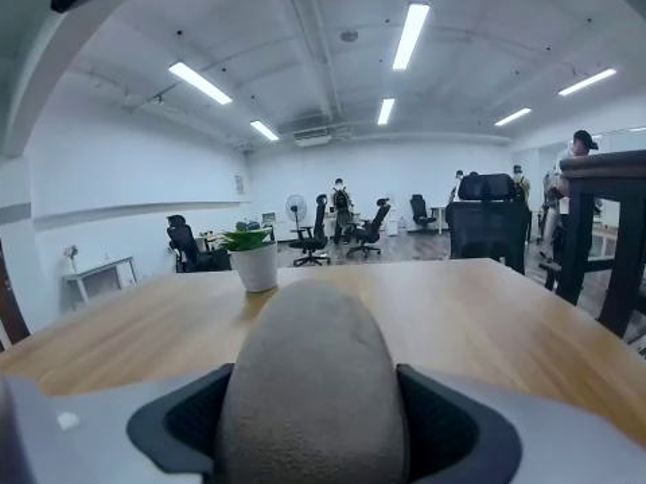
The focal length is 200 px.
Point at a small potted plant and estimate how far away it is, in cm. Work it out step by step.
Pixel: (253, 257)
Edges: (230, 260), (276, 260)
Size in pixels = 276 - 230 = 46 px
Physical size ≈ 9.6 cm
Distance = focal length * physical size / size in pixels = 200 * 9.6 / 46 = 41.7 cm
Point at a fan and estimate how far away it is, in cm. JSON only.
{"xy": [295, 207], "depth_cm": 538.4}
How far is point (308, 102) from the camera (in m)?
3.81
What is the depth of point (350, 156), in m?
5.15
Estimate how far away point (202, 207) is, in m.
3.97
